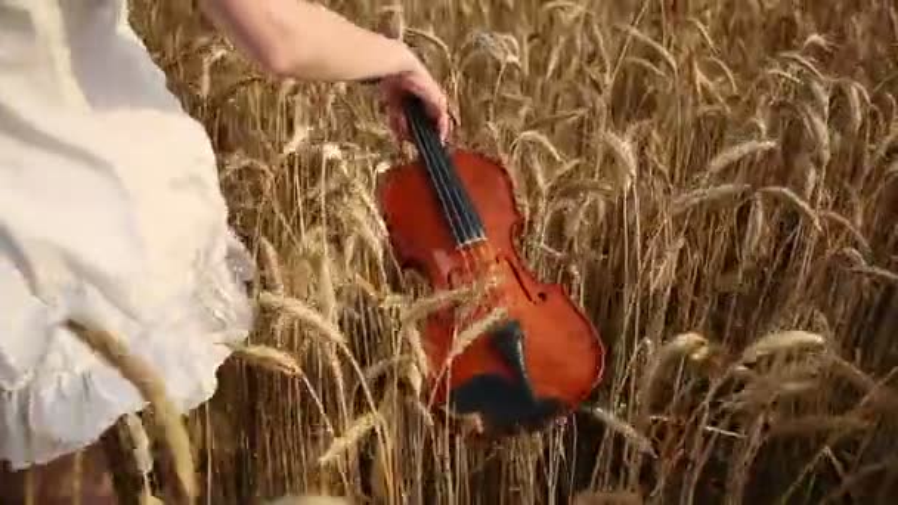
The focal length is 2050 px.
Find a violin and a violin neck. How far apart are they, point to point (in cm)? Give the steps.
Violin: pixel (468, 250), depth: about 245.3 cm
Violin neck: pixel (443, 177), depth: about 246.7 cm
Offset in the image plane: about 9.2 cm
Depth offset = 246.7 - 245.3 = 1.4 cm
Distance = sqrt(offset in the image plane^2 + depth offset^2) = sqrt(9.2^2 + 1.4^2) = 9.3 cm
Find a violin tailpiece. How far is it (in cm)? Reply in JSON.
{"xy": [502, 390], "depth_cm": 241.4}
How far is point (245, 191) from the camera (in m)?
2.845
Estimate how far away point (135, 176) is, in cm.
214.1
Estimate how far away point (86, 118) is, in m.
2.138
